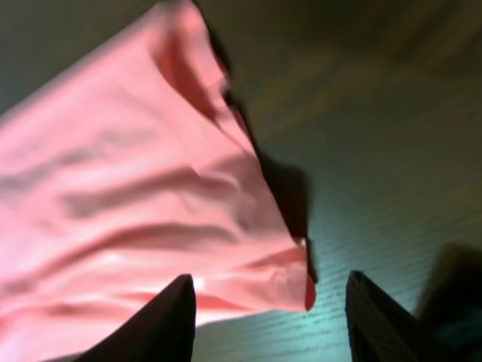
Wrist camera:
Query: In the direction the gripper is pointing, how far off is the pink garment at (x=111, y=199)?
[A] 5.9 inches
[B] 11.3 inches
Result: A
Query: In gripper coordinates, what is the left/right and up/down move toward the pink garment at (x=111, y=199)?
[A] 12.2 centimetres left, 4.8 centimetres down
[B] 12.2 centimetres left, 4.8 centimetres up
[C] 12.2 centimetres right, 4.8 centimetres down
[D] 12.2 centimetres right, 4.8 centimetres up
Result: A
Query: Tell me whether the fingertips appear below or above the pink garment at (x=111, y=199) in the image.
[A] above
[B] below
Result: B
